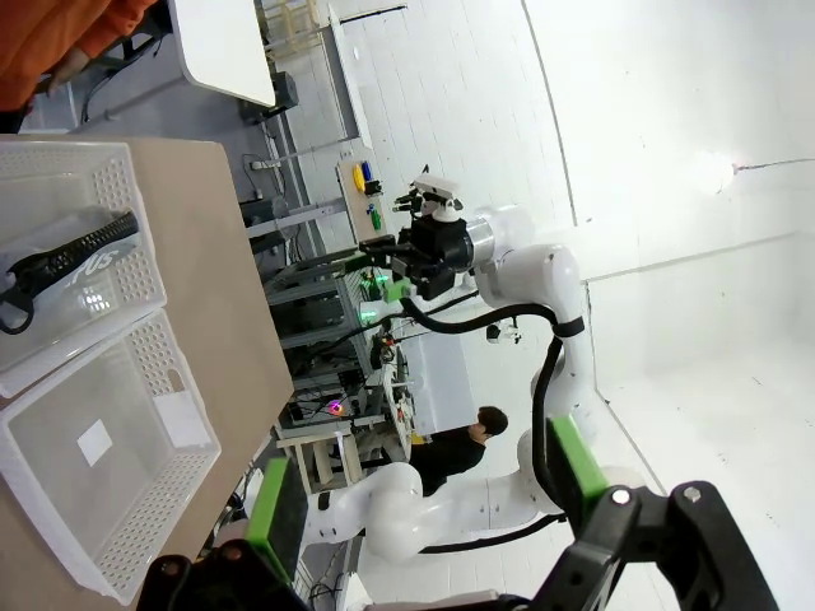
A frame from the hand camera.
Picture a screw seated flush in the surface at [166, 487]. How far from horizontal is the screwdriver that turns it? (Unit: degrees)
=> ~4°
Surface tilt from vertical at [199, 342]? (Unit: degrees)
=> ~90°
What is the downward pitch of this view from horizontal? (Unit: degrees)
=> ~6°
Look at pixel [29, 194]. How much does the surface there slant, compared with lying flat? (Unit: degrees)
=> ~2°
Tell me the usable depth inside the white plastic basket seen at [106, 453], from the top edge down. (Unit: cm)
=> ~7.1 centimeters
